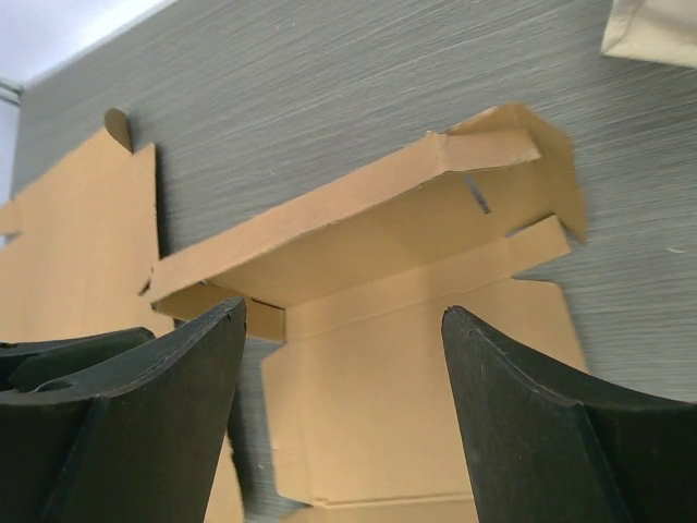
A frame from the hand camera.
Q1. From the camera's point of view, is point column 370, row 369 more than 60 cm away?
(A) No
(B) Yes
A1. (A) No

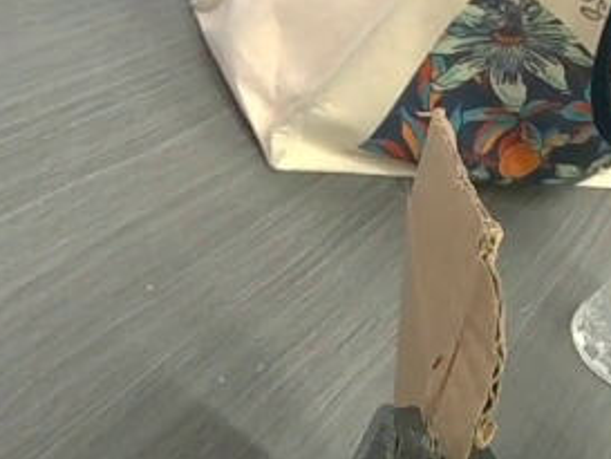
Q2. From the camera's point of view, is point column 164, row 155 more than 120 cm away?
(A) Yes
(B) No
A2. (B) No

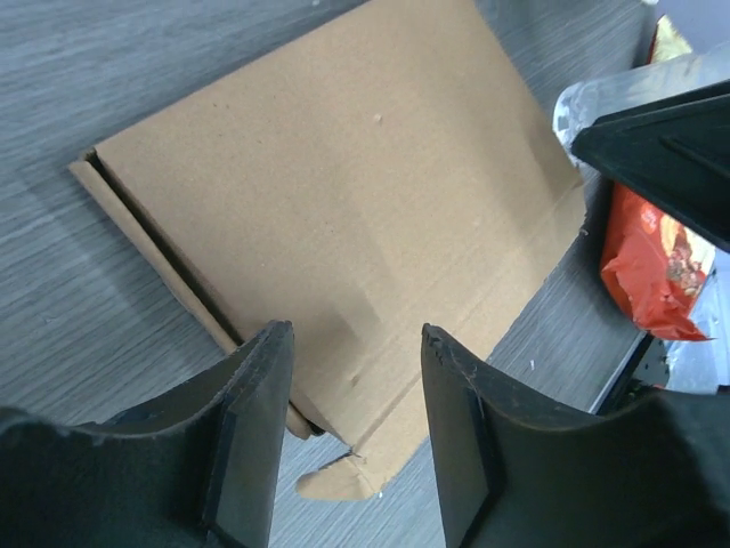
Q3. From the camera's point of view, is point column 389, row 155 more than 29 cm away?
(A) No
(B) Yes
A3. (A) No

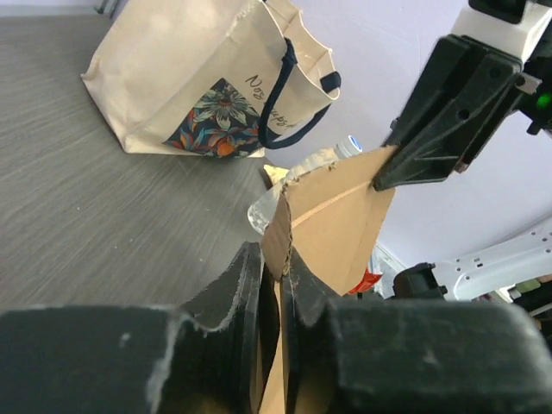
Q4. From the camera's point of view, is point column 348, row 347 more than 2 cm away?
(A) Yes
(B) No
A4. (A) Yes

